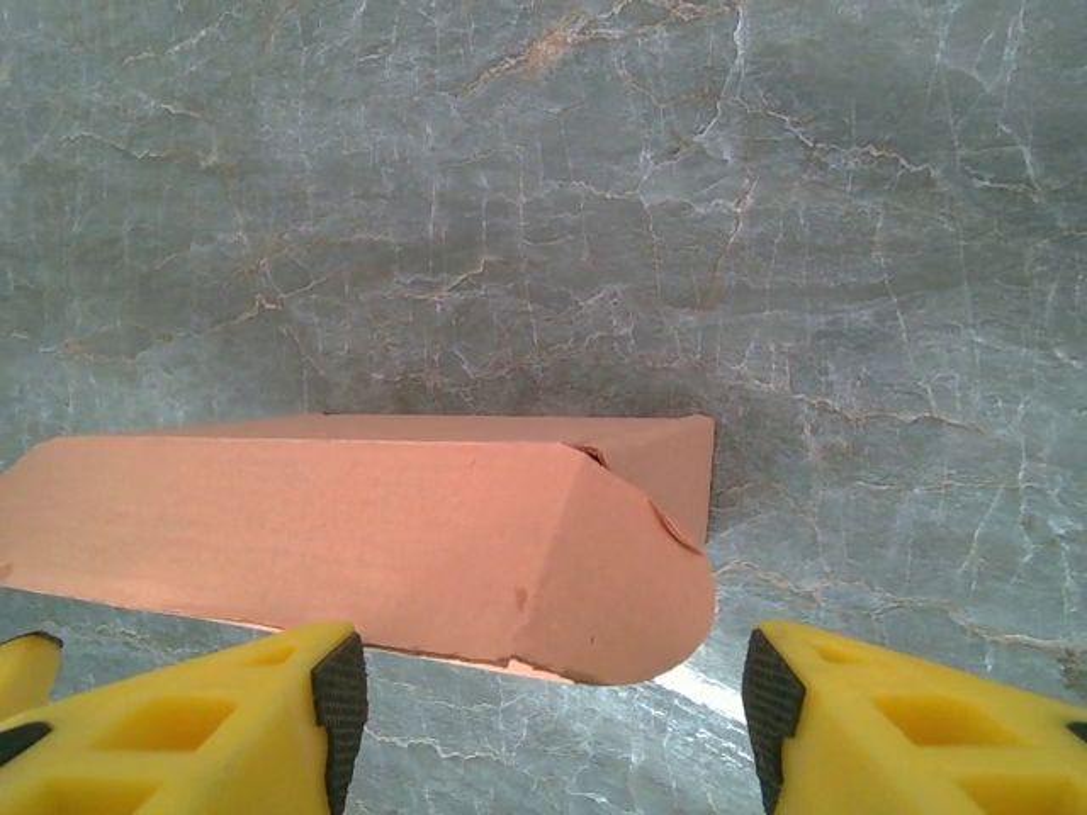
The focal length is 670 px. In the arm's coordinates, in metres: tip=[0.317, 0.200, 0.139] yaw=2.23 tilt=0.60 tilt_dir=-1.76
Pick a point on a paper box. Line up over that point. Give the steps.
Paper box: pixel (537, 542)
Where the gripper would land: (605, 605)
Gap right in the picture ≈ -0.009 m
Gap up in the picture ≈ 0.012 m
Picture right, in the arm's axes = (cos(yaw), sin(yaw)) = (cos(2.23), sin(2.23)) = (-0.612, 0.790)
Picture up, in the arm's axes = (-sin(yaw), cos(yaw)) = (-0.790, -0.612)
Move = gap right × picture right + gap up × picture up = -0.009 × (-0.612, 0.790) + 0.012 × (-0.790, -0.612) = (-0.004, -0.014) m
New position = tip + move = (0.317, 0.200) + (-0.004, -0.014) = (0.313, 0.186) m
Distance to move = √((-0.004)² + (-0.014)²) = 0.015 m
Lined up before the move (within 0.02 m)? 0.015 < 0.02, so yes
